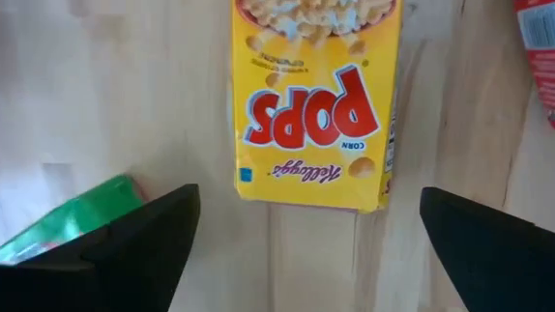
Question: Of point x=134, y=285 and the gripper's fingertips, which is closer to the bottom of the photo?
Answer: point x=134, y=285

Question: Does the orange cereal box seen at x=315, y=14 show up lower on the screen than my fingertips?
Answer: no

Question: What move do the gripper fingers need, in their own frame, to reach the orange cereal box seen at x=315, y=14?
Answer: right 3 mm, up 61 mm and forward 44 mm

